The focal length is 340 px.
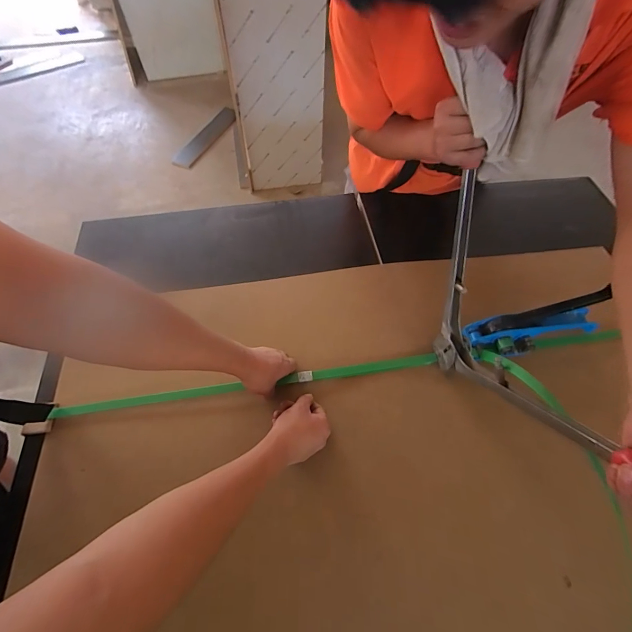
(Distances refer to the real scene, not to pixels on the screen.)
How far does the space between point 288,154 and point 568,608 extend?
1887 mm

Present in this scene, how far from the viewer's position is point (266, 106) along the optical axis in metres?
1.568

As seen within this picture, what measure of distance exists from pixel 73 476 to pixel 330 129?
1.716 m

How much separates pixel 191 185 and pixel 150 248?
1392mm

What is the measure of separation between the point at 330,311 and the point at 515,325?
1.154 feet

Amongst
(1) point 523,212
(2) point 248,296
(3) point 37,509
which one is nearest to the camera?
(3) point 37,509

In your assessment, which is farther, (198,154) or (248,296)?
(198,154)

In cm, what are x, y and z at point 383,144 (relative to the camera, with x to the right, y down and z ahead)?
(12.4, -31.2, 61.5)

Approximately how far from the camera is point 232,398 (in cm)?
60.3

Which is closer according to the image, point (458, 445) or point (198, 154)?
point (458, 445)

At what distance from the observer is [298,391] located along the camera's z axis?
605 mm

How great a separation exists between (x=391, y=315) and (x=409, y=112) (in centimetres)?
36.2

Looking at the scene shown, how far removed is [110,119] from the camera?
2.284 meters

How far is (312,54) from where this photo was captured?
4.633ft

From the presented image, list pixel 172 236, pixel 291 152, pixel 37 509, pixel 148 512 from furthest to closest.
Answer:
pixel 291 152, pixel 172 236, pixel 37 509, pixel 148 512

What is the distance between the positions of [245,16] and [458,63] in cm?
132.8

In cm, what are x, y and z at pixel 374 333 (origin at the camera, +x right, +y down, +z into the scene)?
(11.5, 3.4, 67.0)

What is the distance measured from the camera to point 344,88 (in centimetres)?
57.9

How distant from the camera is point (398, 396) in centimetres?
61.9

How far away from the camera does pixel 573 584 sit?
488 millimetres

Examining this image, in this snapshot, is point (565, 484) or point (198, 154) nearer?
point (565, 484)

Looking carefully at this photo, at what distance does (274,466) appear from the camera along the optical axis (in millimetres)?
449

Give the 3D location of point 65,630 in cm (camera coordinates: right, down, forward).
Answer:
(-18.6, 23.3, 25.0)
